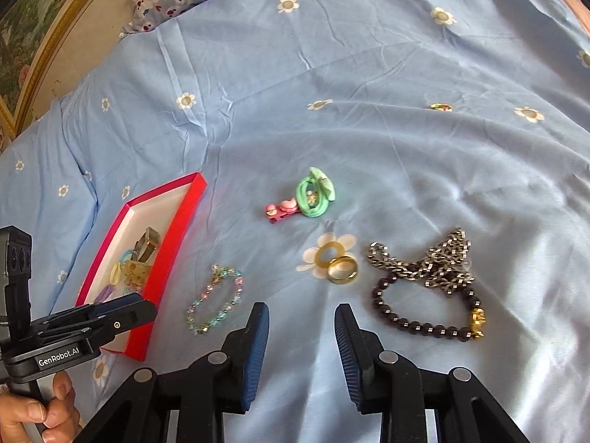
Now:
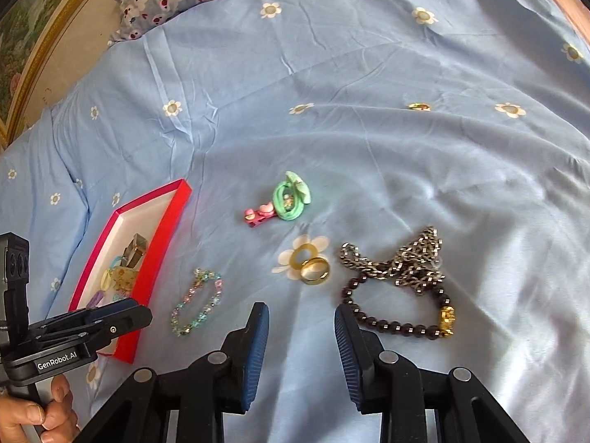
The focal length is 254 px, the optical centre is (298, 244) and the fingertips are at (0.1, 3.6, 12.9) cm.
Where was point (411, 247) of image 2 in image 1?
[441, 248]
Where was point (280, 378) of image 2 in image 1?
[310, 380]
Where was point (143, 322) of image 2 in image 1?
[148, 318]
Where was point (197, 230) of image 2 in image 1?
[214, 225]
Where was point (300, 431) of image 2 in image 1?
[332, 435]
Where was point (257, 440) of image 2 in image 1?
out of view
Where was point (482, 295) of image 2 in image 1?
[510, 298]
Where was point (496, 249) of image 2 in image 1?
[523, 253]
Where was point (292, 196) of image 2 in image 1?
[316, 192]
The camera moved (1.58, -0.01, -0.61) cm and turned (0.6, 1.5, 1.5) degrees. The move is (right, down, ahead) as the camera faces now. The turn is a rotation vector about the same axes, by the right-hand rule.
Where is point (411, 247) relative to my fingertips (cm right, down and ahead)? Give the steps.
In image 1: (441, 248)
Lens distortion: too large to triangulate
Estimated depth ≈ 16.6 cm
Right of the camera ≈ 8.0 cm
Down from the camera ≈ 0.2 cm
From the fingertips = (right, down, depth) − fingertips = (8.0, 0.2, 16.6) − (0.1, 3.6, 12.9) = (7.9, -3.4, 3.7) cm
Between the fingers? no
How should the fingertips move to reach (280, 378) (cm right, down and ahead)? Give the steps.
In image 1: (310, 380)
Lens distortion: too large to triangulate
Estimated depth ≈ 13.8 cm
Right of the camera ≈ -1.1 cm
Down from the camera ≈ 8.1 cm
From the fingertips = (right, down, depth) − fingertips = (-1.1, 8.1, 13.8) − (0.1, 3.6, 12.9) = (-1.2, 4.5, 0.9) cm
Between the fingers? no
